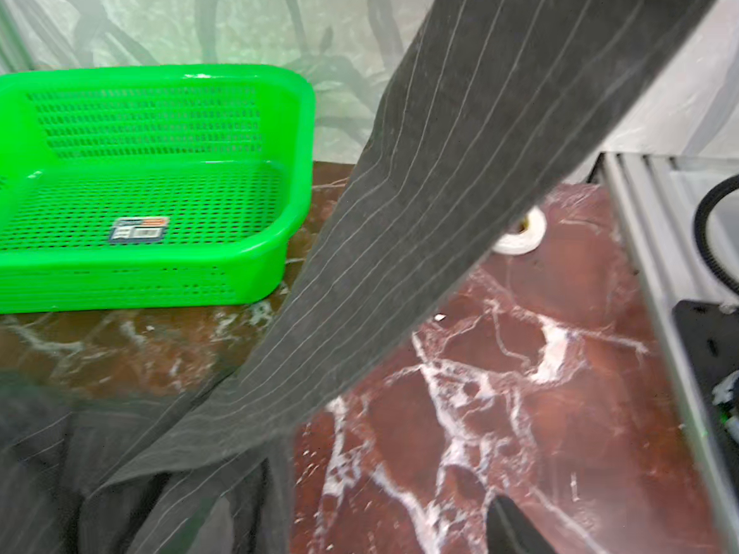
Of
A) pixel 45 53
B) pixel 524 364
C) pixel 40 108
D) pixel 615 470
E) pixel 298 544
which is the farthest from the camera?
pixel 45 53

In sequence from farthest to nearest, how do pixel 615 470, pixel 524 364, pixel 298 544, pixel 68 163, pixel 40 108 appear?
pixel 68 163, pixel 40 108, pixel 524 364, pixel 615 470, pixel 298 544

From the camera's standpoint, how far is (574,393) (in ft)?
1.08

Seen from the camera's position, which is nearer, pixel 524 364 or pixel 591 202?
pixel 524 364

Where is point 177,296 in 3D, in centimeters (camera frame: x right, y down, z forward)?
(-16.1, 1.5, 35.3)

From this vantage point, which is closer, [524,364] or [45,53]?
[524,364]

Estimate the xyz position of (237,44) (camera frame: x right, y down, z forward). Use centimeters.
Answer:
(-15.4, -25.3, 49.4)

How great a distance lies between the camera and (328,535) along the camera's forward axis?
0.27m

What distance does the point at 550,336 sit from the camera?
36.2 centimetres

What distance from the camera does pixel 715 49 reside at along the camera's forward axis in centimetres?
43.3

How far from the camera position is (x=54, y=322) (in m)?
0.37

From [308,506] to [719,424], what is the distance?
0.29 m

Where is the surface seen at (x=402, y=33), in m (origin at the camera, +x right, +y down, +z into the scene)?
(0.035, -0.246, 0.462)

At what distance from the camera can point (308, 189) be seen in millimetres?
332

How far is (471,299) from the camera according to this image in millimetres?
386

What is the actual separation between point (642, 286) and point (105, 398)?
1.546 feet

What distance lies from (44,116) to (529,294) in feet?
1.77

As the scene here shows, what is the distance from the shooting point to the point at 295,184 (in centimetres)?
33.2

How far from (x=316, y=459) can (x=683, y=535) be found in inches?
9.39

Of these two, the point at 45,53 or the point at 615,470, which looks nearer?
the point at 615,470

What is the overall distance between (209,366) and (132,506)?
0.357 feet

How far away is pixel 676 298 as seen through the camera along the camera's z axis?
1.264ft

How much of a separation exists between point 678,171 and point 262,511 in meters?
0.55
